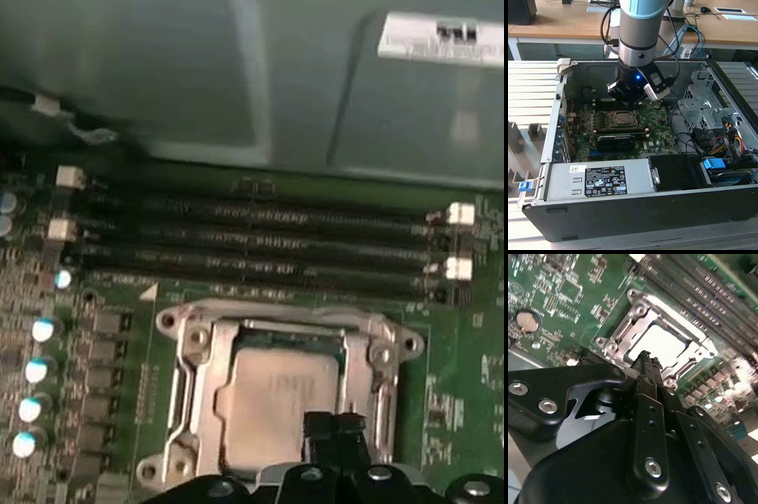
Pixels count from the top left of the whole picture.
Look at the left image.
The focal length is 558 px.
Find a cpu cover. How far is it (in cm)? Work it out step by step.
Pixel: (192, 377)
Opposite edges: (171, 393), (394, 409)
Size in the image = √((394 - 171)² + (409 - 393)²) = 224 px
Physical size ≈ 8.3 cm
Distance = focal length × physical size / size in the image = 558 × 8.3 / 224 = 20.7 cm
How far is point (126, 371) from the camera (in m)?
0.210
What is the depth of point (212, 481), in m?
0.108
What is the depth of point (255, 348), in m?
0.205
